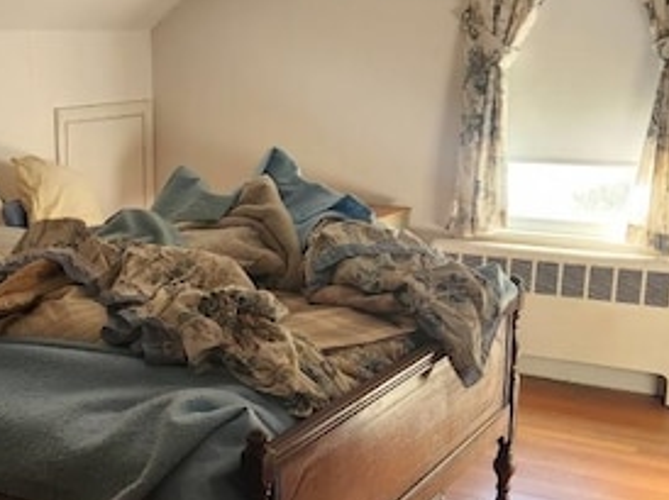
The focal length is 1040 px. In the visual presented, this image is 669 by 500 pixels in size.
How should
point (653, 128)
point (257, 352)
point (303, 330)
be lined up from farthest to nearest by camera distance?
point (653, 128), point (303, 330), point (257, 352)

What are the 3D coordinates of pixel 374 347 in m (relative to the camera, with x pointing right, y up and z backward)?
(0.09, -0.23, -2.48)

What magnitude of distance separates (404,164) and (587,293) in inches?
41.1

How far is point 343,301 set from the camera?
9.01 feet

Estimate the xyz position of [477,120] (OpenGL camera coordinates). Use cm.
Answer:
(61, 56, -474)

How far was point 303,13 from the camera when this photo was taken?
5.14m

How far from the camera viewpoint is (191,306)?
2183 mm

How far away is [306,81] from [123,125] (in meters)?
1.00

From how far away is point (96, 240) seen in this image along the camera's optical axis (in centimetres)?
252

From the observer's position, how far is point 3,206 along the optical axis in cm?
442

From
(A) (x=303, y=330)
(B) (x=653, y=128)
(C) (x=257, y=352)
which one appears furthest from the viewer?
(B) (x=653, y=128)

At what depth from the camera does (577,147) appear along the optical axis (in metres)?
4.76

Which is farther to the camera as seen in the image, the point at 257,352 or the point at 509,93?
the point at 509,93

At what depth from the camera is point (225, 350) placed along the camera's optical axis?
2091mm

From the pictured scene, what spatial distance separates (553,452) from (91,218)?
2.18 metres

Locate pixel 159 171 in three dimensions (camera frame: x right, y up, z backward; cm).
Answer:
(-96, 43, -567)

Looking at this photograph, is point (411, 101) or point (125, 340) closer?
point (125, 340)

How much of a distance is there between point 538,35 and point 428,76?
0.51 m

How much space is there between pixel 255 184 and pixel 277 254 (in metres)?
0.31

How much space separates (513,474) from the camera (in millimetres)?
3648

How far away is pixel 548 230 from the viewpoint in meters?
4.89

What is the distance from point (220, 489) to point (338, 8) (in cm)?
358

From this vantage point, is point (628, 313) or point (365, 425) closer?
point (365, 425)
